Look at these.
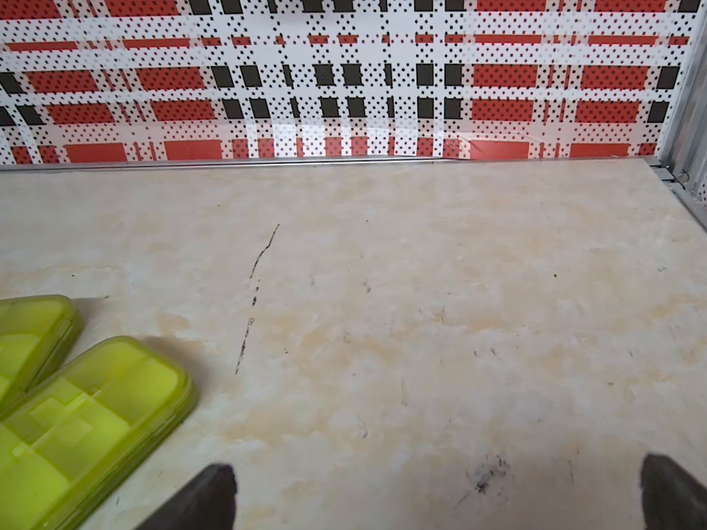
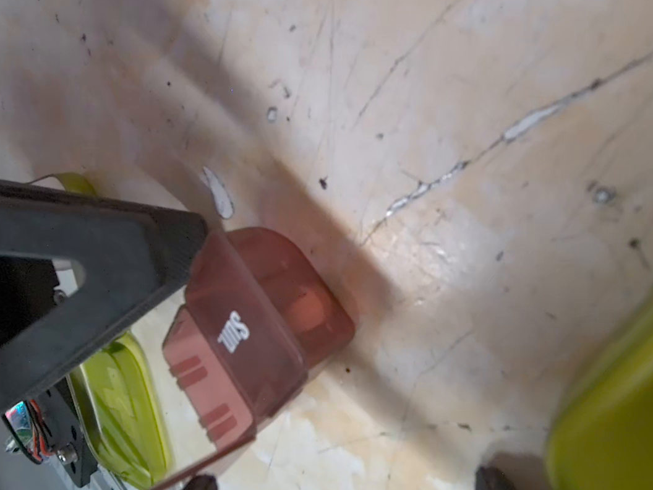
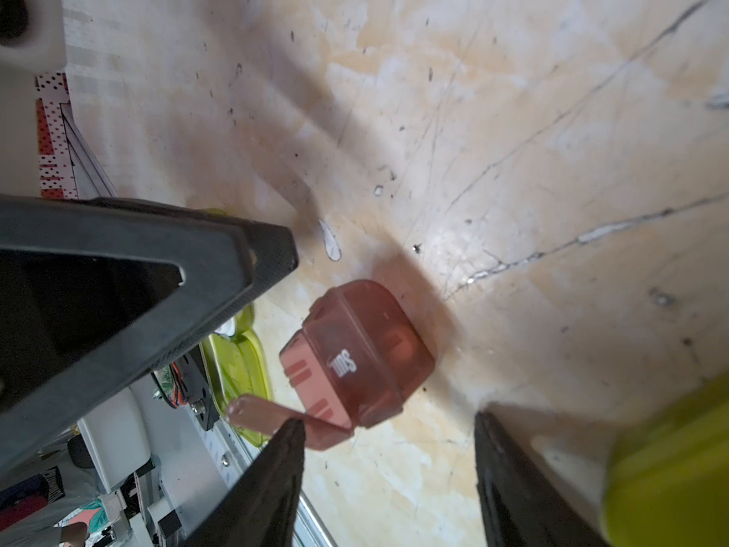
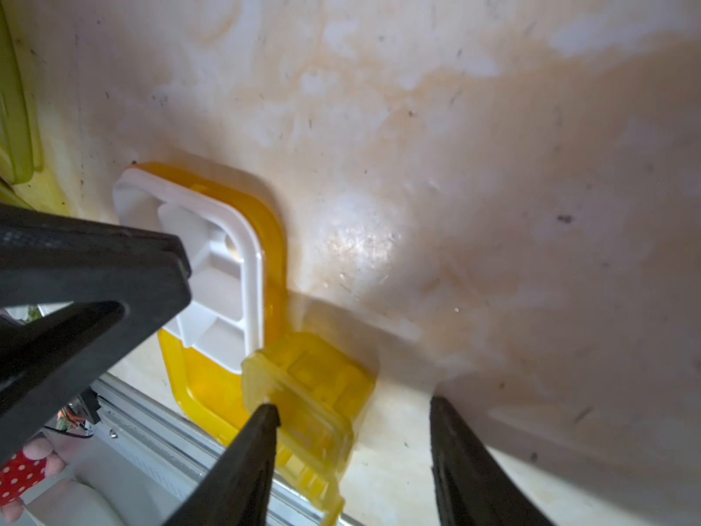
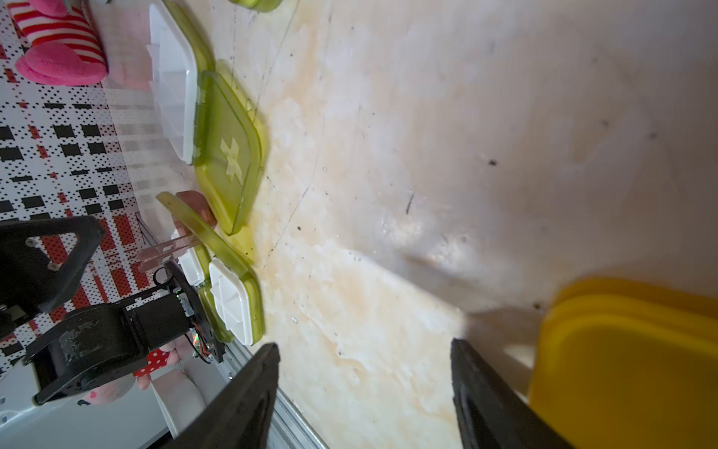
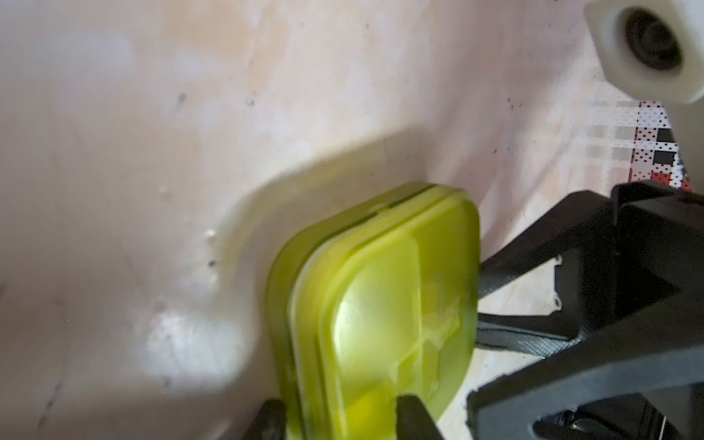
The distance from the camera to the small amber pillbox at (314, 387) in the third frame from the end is 9.6 cm.
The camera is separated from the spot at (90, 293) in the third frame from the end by 7.0 cm.
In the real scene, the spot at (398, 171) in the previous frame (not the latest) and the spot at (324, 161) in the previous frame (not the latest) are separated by 4.3 cm, point to point.
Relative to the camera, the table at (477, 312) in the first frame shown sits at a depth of 27.4 cm.
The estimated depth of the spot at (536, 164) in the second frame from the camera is 7.5 cm.
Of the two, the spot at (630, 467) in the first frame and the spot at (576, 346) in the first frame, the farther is the spot at (576, 346) in the first frame.
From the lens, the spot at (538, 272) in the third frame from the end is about 6.9 cm away.
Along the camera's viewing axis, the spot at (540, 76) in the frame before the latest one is 6.5 cm out.
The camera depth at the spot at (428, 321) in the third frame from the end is 8.8 cm.
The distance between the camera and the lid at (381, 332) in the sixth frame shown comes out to 9.1 cm.
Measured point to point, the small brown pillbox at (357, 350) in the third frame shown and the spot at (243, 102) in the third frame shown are 11.8 cm apart.
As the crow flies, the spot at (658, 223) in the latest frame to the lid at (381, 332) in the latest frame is 11.3 cm.
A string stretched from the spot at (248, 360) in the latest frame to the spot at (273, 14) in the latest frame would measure 7.0 cm.
